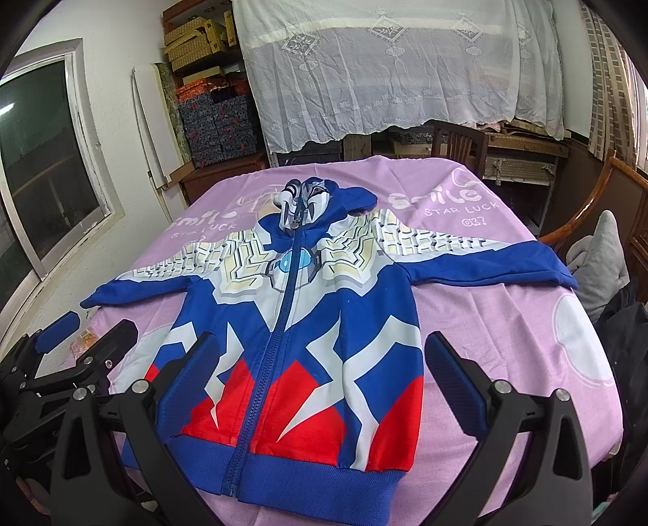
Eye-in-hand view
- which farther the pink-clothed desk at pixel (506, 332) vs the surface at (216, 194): the surface at (216, 194)
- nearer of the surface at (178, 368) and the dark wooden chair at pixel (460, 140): the surface at (178, 368)
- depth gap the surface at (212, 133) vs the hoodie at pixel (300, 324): 1069 mm
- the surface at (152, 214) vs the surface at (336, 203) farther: the surface at (152, 214)
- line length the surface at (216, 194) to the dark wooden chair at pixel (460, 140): 1012 mm
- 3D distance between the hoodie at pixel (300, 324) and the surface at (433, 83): 1306 mm
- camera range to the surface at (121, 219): 1015 mm
